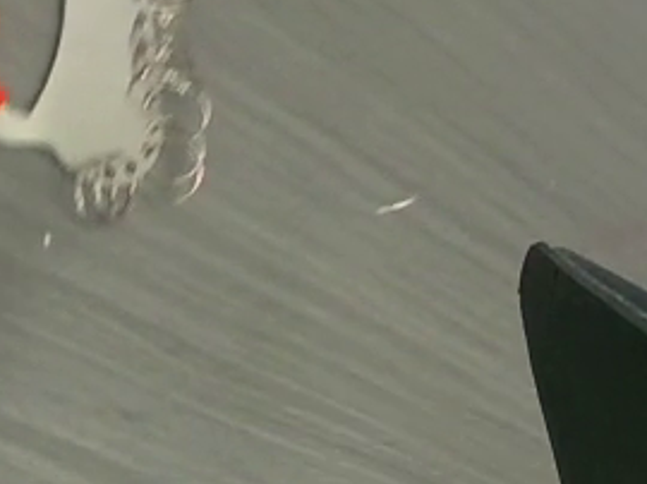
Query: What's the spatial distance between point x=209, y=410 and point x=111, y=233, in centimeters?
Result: 7 cm
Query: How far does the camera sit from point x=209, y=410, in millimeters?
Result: 325 mm
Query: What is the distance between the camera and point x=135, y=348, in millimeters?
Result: 310 mm
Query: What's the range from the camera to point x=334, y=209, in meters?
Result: 0.38 m
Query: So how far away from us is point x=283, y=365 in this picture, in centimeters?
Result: 35 cm
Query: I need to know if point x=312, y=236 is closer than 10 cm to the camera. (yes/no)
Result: no
